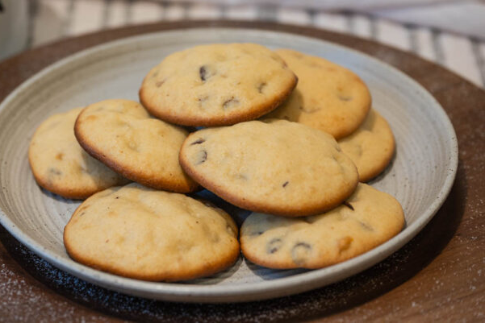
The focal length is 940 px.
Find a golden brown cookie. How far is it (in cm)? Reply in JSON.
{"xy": [270, 166], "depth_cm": 39.0}
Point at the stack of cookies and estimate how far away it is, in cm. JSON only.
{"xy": [229, 153], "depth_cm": 39.5}
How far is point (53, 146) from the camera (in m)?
0.443
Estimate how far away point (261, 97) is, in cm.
41.6
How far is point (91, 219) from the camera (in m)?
0.395
